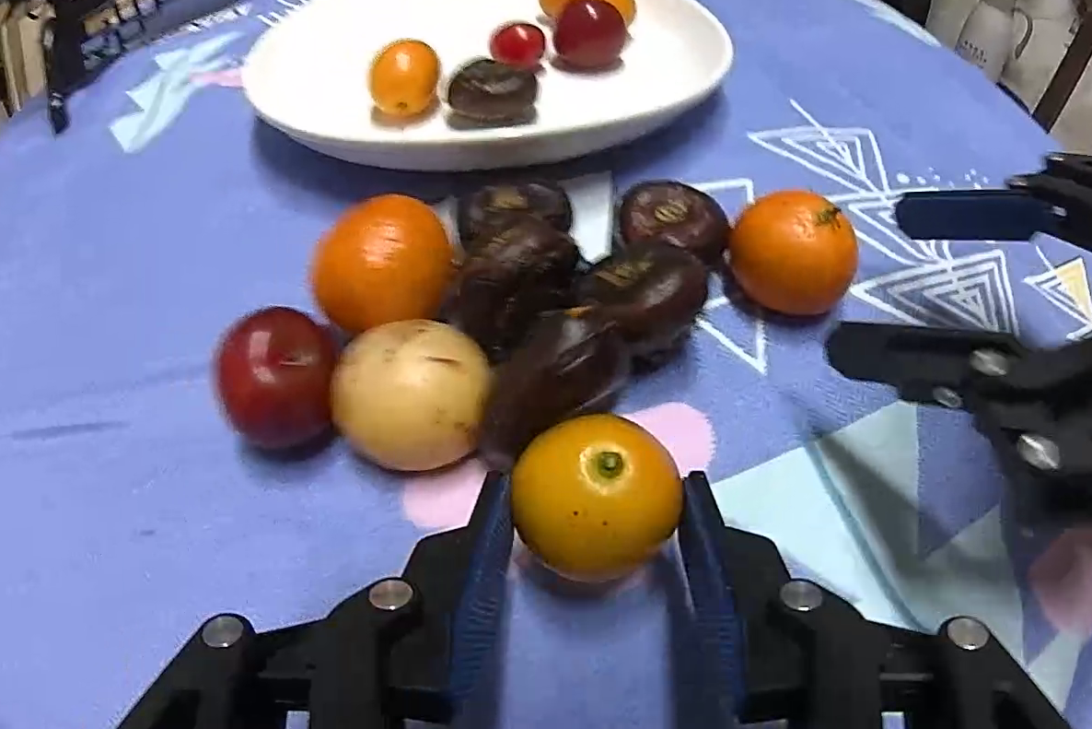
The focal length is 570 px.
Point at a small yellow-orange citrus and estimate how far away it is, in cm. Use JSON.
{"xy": [593, 518], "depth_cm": 10.0}
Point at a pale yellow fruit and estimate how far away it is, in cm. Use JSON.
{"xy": [409, 393], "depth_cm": 12.9}
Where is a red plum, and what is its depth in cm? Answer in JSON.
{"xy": [275, 375], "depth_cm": 12.7}
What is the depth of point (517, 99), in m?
0.221
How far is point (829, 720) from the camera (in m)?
0.052
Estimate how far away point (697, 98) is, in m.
0.214
